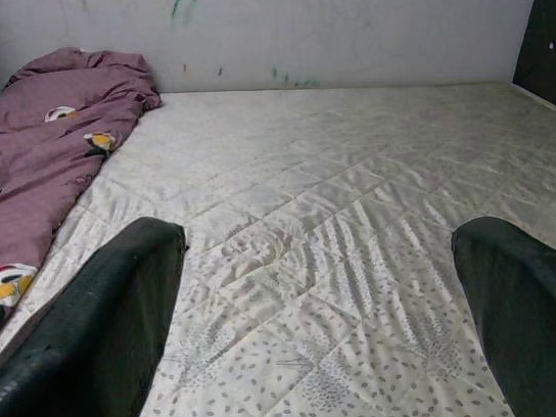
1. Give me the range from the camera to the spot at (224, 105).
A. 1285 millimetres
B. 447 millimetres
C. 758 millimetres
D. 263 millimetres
A. 1285 millimetres
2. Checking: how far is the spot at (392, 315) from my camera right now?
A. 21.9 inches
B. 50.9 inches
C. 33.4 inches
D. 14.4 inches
A. 21.9 inches
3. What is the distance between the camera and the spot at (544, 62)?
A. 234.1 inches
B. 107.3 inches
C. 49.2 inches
C. 49.2 inches
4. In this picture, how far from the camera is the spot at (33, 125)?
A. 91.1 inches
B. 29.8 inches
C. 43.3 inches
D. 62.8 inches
C. 43.3 inches
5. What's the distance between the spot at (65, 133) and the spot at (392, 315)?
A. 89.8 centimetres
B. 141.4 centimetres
A. 89.8 centimetres
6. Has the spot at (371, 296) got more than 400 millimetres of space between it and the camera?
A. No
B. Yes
B. Yes
